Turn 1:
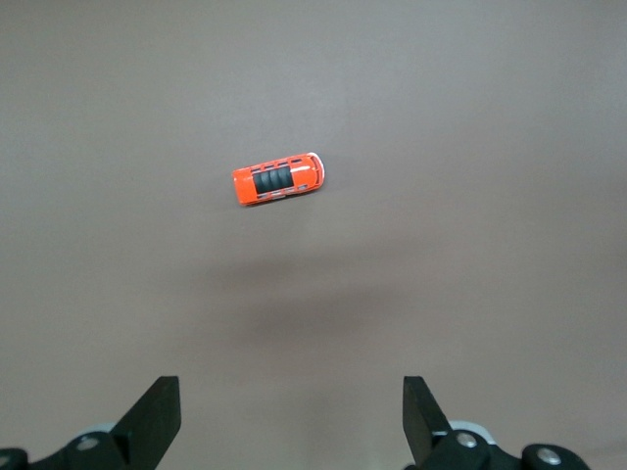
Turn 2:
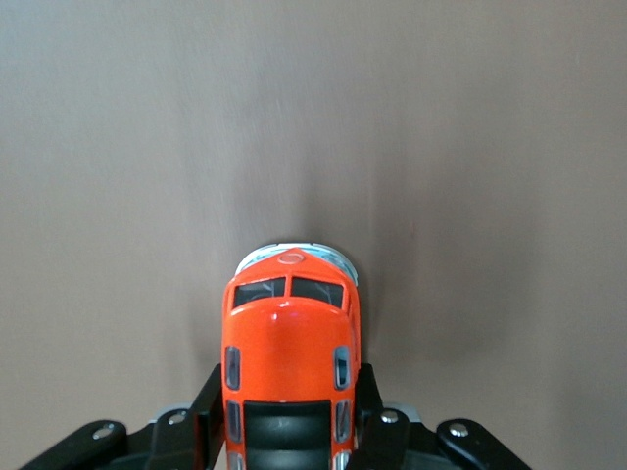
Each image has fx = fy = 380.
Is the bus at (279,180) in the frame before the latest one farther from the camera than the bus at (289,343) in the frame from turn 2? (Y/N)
Y.
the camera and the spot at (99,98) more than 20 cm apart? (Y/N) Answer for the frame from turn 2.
N.
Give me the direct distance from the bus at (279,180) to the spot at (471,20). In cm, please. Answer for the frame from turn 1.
34.0
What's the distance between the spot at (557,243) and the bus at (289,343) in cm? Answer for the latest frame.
11.9
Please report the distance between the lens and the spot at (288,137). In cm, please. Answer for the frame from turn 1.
53.2
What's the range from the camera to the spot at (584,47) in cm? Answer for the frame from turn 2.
14.6
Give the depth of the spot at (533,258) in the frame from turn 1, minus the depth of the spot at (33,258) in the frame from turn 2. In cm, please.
41.9
